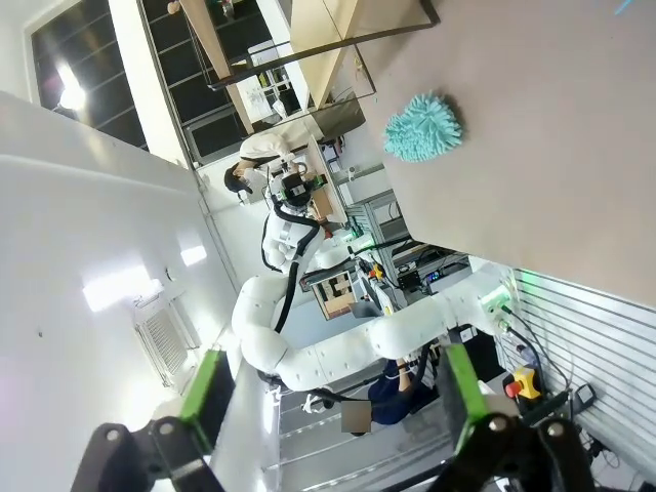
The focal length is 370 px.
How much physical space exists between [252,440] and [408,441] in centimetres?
176.2

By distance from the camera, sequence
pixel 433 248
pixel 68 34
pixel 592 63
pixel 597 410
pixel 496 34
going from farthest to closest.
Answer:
pixel 68 34 → pixel 433 248 → pixel 597 410 → pixel 496 34 → pixel 592 63

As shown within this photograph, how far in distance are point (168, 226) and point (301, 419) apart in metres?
3.029

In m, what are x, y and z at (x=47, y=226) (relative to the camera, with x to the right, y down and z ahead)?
(-1.779, -0.169, 1.838)

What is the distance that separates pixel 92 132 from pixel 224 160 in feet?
9.637

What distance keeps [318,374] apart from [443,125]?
626 mm

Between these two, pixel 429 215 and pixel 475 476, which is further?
pixel 429 215

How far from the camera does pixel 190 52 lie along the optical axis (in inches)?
188.59

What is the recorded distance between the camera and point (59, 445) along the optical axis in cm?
130.7

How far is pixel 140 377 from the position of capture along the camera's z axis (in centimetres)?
231.8

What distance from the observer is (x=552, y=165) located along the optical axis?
390mm

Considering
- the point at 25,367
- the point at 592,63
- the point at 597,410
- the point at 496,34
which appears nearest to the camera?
the point at 592,63

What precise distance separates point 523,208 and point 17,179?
2.472 meters

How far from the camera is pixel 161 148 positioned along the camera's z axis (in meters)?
4.781

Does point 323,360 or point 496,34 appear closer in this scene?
point 496,34

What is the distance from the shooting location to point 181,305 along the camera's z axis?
3.408 m

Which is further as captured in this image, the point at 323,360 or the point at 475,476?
the point at 323,360

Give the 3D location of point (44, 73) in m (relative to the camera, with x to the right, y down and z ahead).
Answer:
(-4.042, -2.519, 3.637)

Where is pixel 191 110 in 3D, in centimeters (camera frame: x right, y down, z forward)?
(-217.5, -218.9, 514.1)

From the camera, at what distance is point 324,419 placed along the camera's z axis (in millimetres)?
4562

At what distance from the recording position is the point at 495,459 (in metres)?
0.075

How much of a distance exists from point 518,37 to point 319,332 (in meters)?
4.797

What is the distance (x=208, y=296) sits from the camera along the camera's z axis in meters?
4.340
